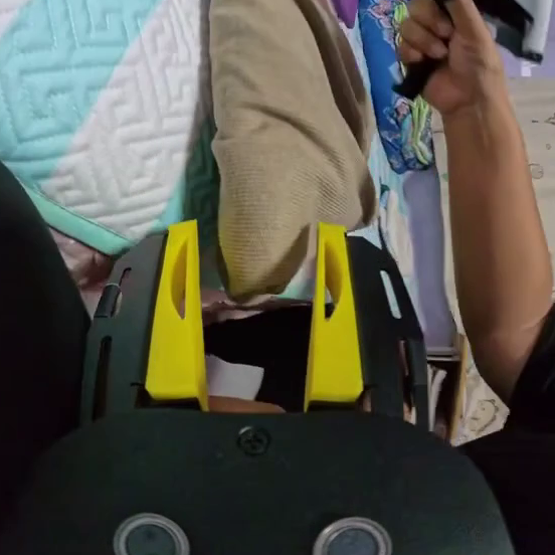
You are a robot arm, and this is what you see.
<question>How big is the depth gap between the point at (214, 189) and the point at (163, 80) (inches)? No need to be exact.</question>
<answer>3</answer>
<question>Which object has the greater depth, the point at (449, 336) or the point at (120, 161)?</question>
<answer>point at (449, 336)</answer>
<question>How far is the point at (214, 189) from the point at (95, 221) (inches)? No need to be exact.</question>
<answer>4</answer>
